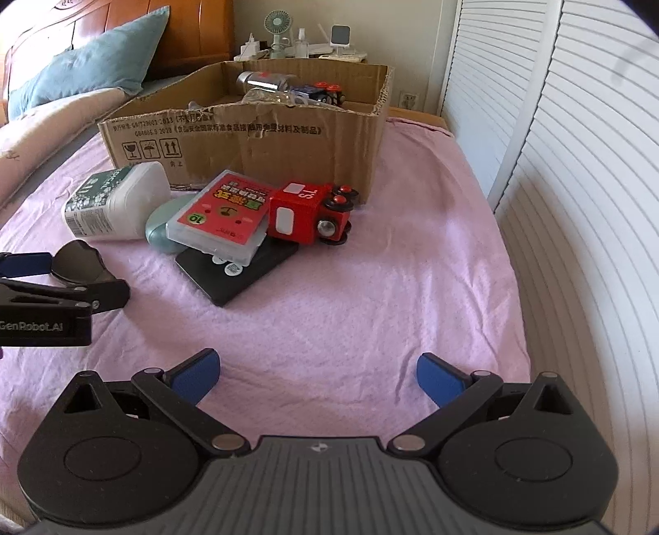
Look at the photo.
far object the point at [244, 270] vs the point at [366, 522]:
the point at [244, 270]
farther one between the point at [505, 312] and the point at [481, 237]:
the point at [481, 237]
the point at [504, 272] depth:
18.6 cm
the point at [504, 272]–the point at [245, 30] distance:
128.4 cm
distance from the point at [481, 237] to the point at [505, 312]:
7.0 cm
distance from camera to the point at [245, 30]:
88.6 cm
